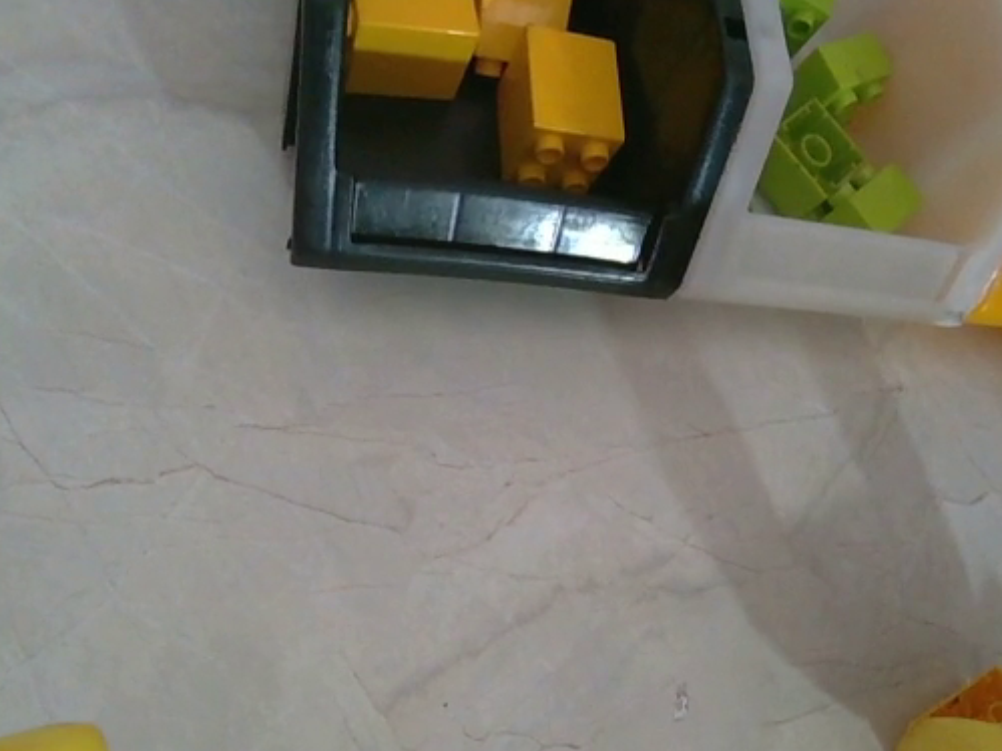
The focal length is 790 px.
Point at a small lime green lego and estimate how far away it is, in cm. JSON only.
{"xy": [844, 73], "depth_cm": 29.3}
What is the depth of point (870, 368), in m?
0.310
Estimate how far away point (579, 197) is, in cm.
22.8
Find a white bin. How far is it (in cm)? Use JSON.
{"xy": [968, 121], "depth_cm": 27.7}
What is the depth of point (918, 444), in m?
0.308
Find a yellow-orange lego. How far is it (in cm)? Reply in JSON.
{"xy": [559, 91], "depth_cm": 24.8}
